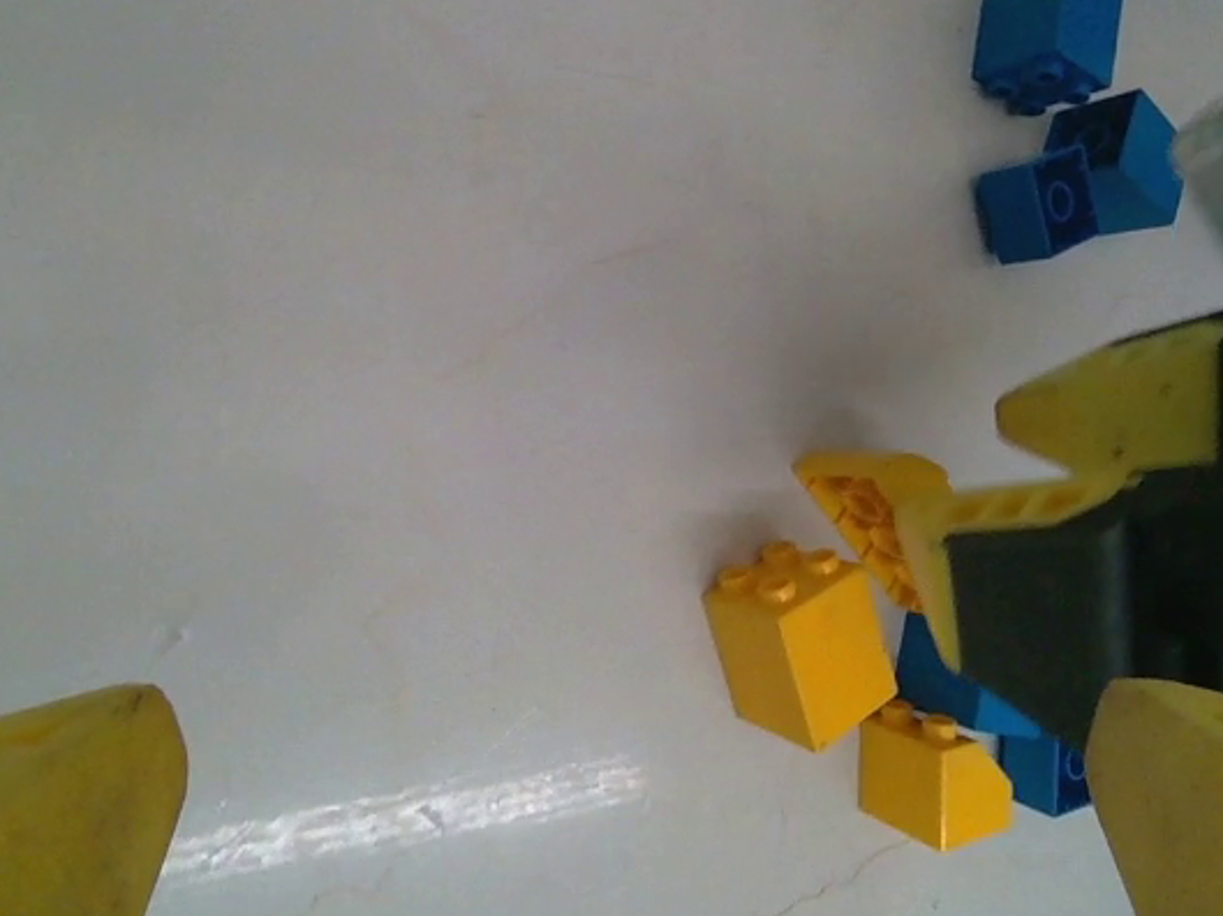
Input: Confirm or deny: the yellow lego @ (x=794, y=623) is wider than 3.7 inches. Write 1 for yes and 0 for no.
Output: 0
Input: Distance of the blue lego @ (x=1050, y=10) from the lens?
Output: 11.2 inches.
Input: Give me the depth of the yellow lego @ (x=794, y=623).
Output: 8.8 inches.
